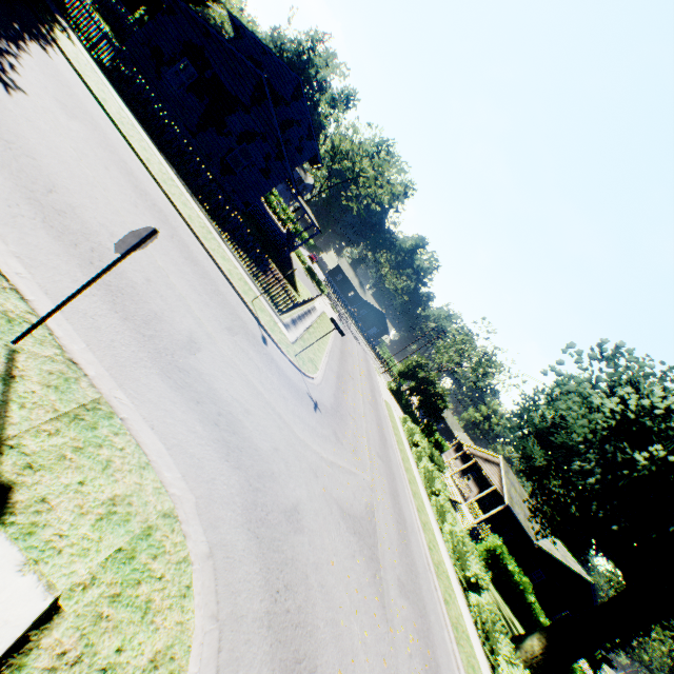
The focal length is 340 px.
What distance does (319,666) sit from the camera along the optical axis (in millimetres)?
5488

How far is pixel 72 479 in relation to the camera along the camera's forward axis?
3801mm

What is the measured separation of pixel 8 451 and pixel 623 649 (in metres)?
84.0

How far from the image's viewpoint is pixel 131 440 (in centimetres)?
480

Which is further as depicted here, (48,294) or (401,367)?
(401,367)

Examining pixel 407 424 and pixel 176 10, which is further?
pixel 407 424

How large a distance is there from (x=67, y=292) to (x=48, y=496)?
351 centimetres

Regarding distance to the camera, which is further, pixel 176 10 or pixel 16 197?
pixel 176 10

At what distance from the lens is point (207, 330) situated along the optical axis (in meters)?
9.26

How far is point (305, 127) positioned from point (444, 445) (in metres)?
44.8

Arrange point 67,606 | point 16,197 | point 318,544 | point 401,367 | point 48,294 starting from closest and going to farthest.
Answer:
point 67,606
point 48,294
point 16,197
point 318,544
point 401,367

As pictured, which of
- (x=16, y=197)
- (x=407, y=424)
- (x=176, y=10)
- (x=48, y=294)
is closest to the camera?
(x=48, y=294)

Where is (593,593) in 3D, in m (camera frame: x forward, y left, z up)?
(29.83, -22.70, -22.70)

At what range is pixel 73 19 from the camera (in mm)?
15414

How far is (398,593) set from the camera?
32.4 feet

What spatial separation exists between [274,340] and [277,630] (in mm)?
9822

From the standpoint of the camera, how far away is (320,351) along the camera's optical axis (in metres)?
20.9

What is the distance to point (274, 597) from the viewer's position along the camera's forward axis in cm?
552

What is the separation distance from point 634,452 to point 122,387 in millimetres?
17552

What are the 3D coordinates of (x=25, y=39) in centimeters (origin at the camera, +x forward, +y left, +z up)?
(1021, 943, 901)

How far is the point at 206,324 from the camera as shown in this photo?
9398mm

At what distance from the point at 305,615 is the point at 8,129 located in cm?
1099

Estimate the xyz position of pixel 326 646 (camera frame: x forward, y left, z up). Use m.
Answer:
(5.91, 0.18, -5.42)
